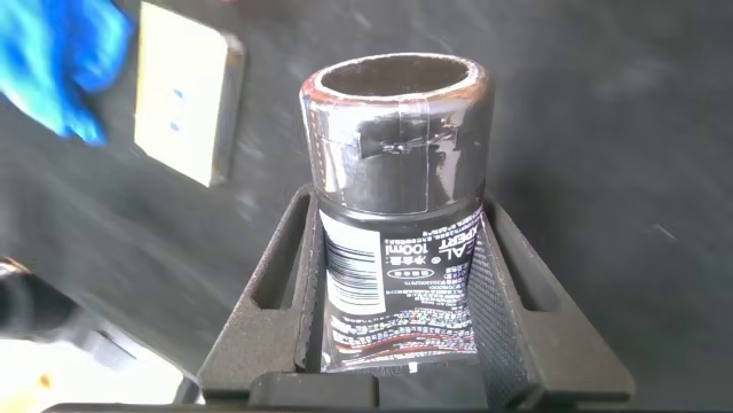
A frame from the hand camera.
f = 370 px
physical length of the dark bottle ... 97 millimetres
the dark bottle measured width ... 43 millimetres
depth at the dark bottle ... 81 millimetres
